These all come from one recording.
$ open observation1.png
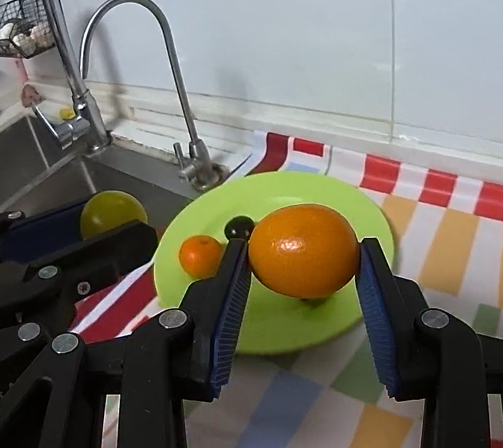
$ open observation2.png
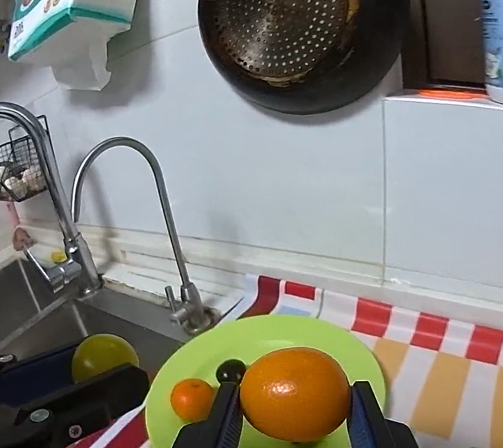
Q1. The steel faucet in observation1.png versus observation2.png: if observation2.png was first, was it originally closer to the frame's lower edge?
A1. Yes.

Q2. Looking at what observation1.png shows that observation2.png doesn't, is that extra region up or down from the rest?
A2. Down.

